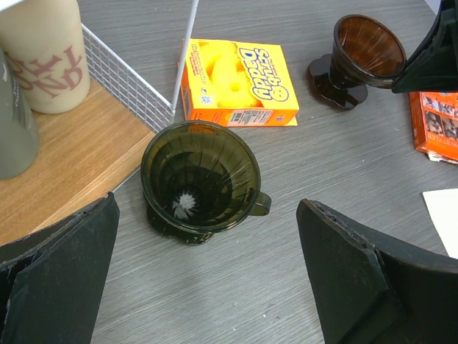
the amber dripper at pixel x=375, y=46 physical width (inches): 3.5
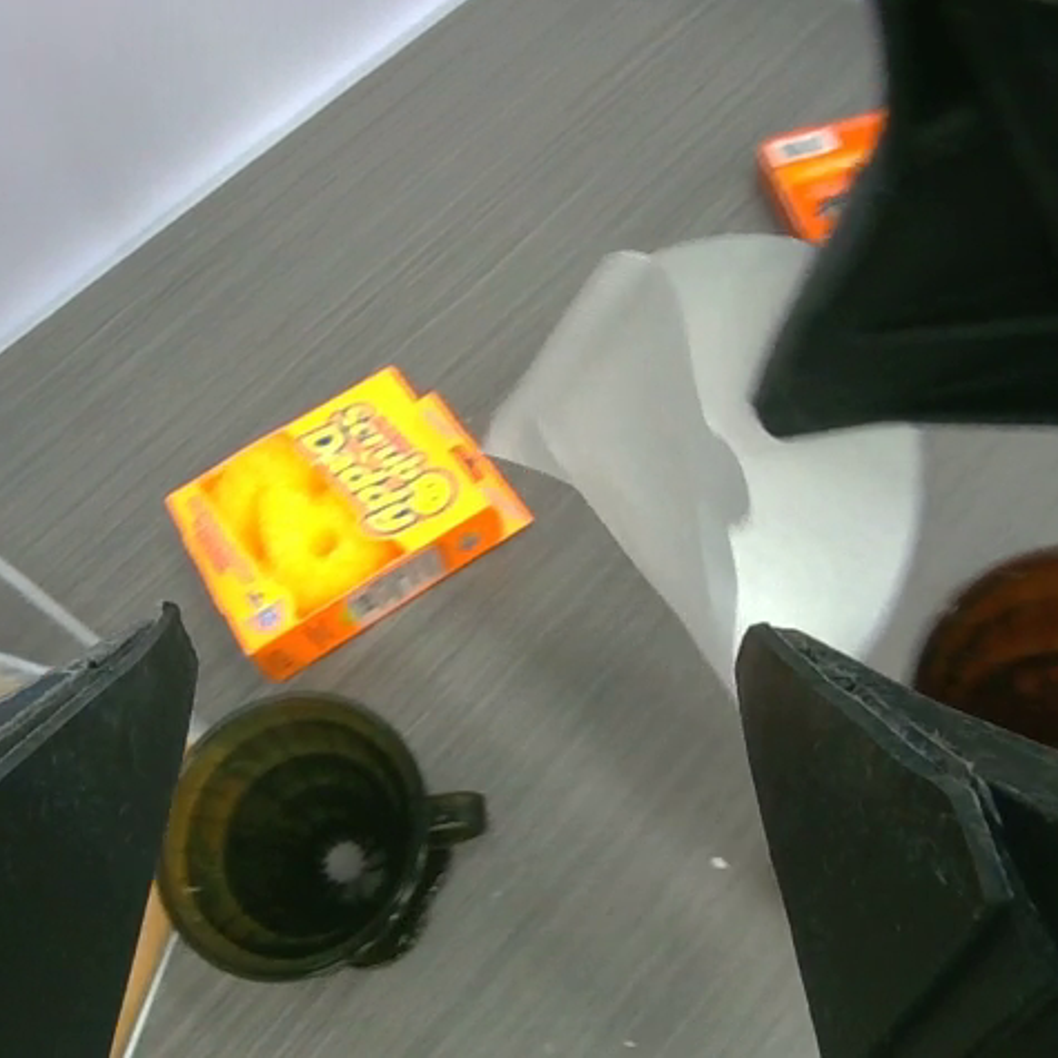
the orange box at pixel x=361, y=502 physical width (inches): 4.2
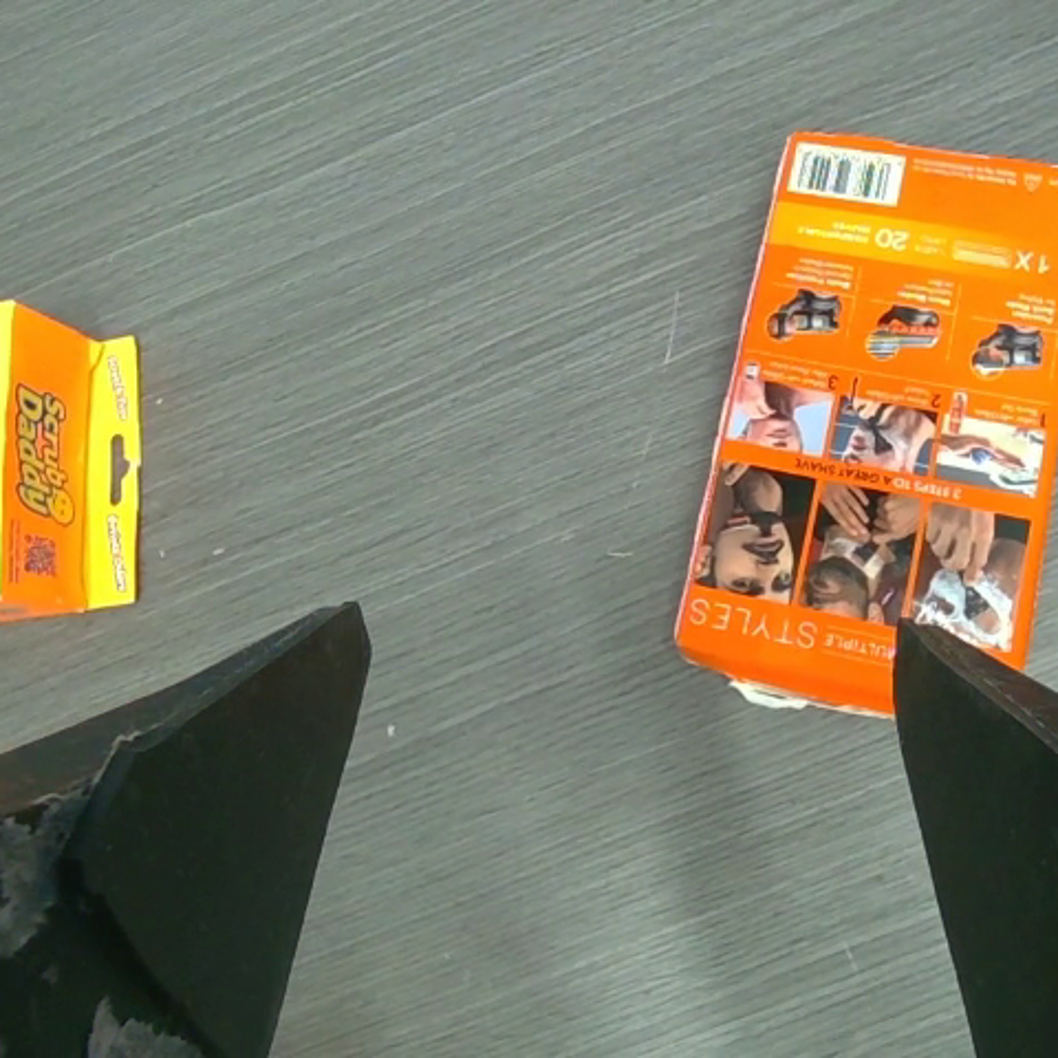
the orange printed box at pixel x=887, y=441 physical width (inches): 4.0
